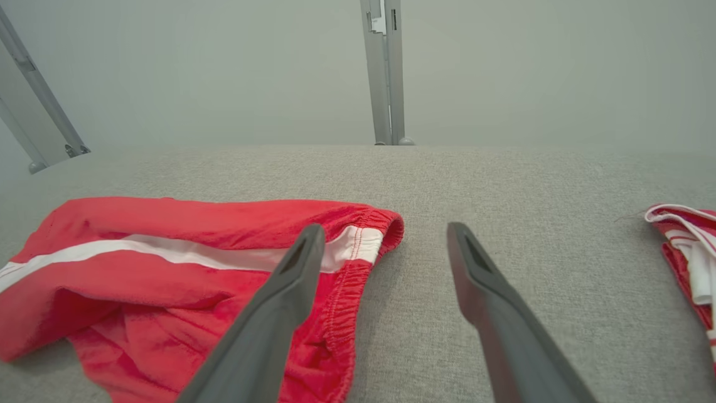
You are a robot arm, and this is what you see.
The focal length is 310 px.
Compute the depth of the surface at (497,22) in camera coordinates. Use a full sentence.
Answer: From where the picture was taken, the surface at (497,22) is about 0.549 m away.
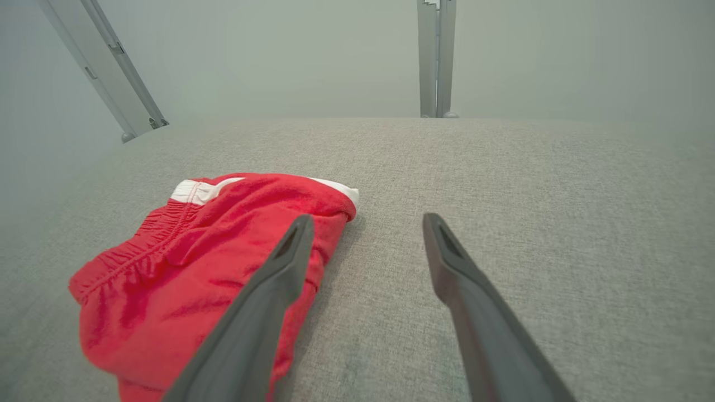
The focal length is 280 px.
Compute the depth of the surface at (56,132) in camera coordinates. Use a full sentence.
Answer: From where the picture was taken, the surface at (56,132) is about 0.748 m away.
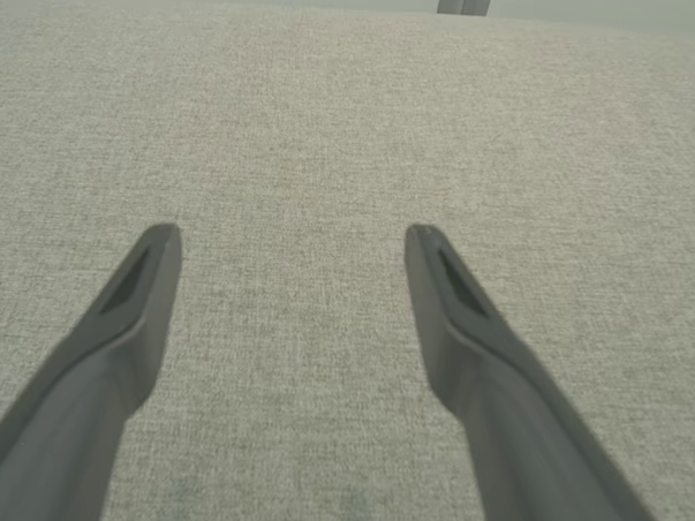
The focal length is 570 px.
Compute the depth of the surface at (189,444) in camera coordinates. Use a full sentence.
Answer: From where the picture was taken, the surface at (189,444) is about 0.161 m away.
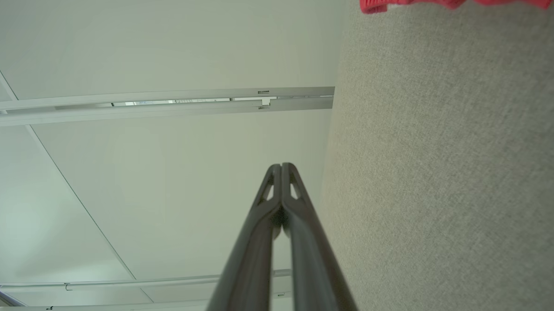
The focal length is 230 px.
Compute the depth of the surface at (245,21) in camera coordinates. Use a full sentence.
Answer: From where the picture was taken, the surface at (245,21) is about 0.599 m away.
